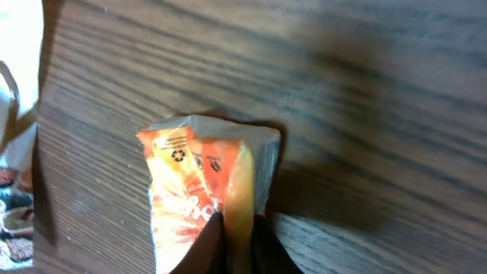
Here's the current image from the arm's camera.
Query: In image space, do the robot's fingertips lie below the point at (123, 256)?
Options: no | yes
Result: no
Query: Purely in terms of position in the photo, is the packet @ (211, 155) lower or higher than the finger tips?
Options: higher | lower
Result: higher
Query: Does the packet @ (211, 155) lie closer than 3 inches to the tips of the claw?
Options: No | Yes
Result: Yes
